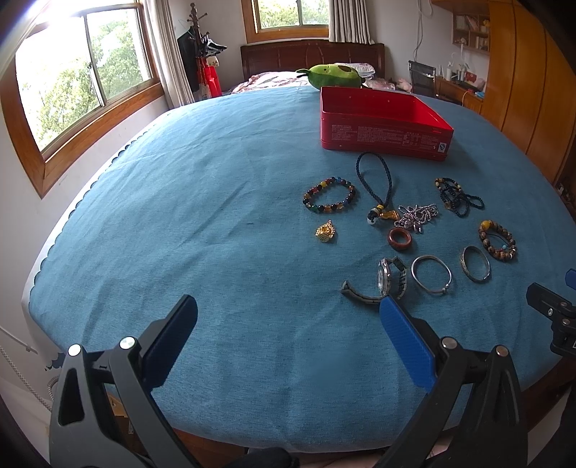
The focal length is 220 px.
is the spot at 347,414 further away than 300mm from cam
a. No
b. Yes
a
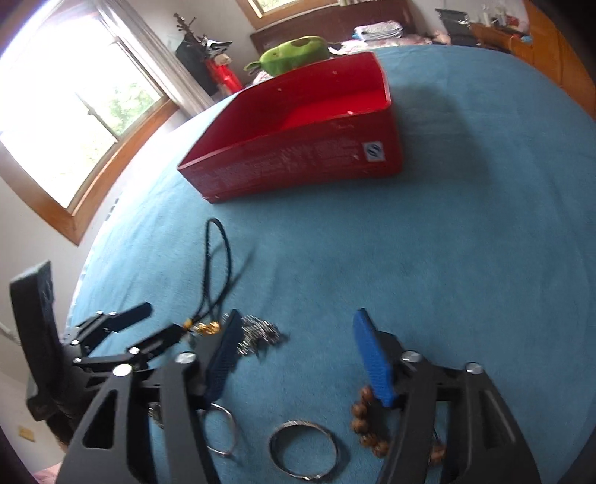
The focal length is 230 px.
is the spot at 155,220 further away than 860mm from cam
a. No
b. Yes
a
